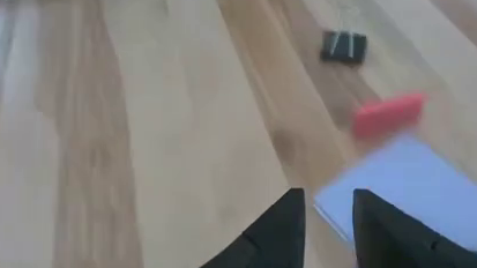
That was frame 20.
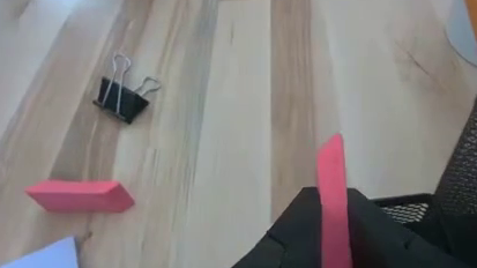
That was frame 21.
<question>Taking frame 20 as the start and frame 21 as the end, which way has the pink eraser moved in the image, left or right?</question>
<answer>Left</answer>
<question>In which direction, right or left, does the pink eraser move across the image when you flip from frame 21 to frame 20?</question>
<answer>Right</answer>
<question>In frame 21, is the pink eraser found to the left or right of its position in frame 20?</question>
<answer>Left</answer>
